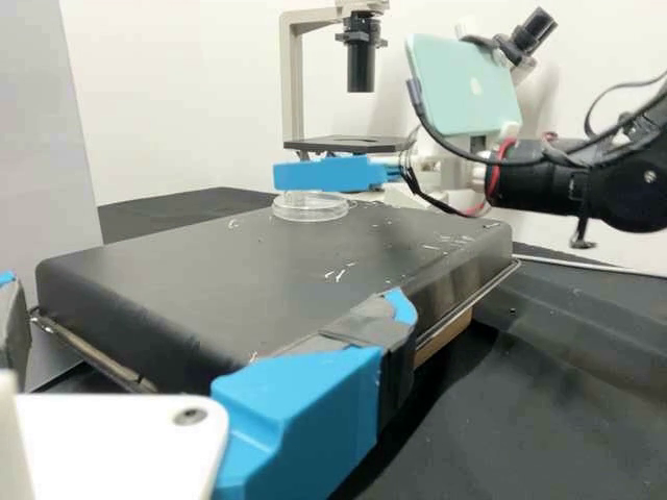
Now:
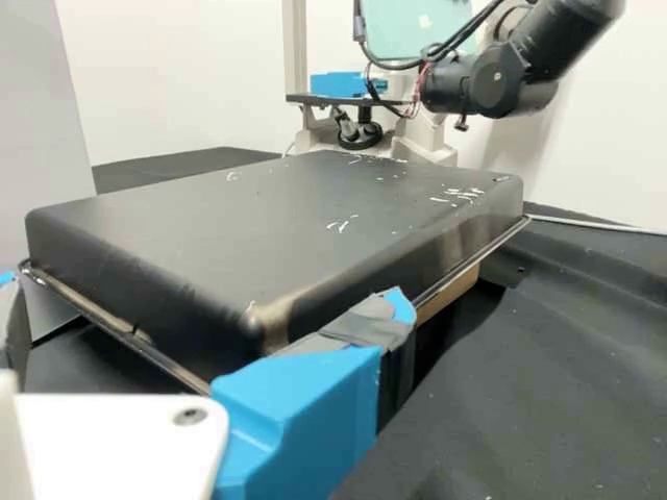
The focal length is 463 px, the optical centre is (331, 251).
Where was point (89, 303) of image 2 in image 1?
[95, 352]
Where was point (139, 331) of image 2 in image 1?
[144, 380]
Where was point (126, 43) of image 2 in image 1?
[130, 91]
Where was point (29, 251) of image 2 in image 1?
[38, 299]
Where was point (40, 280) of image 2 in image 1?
[48, 329]
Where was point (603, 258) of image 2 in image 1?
[592, 299]
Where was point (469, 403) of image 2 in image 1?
[465, 448]
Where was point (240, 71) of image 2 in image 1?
[239, 117]
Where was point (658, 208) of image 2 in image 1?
[644, 249]
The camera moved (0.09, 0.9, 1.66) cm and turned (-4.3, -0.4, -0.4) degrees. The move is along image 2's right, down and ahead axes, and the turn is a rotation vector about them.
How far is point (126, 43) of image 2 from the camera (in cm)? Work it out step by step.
Same point in image 1: (130, 91)
Lens distortion: small
Without the rotation = (130, 91) rotated by (4.3, 0.4, 0.4) degrees = (129, 50)
Disparity in y = 50 - 43 = 7 px, too small to triangulate
Depth by eye ≈ 112.1 cm
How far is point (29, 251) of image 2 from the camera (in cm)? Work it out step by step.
Same point in image 1: (38, 299)
Lens distortion: too large to triangulate
Depth by eye ≈ 36.8 cm
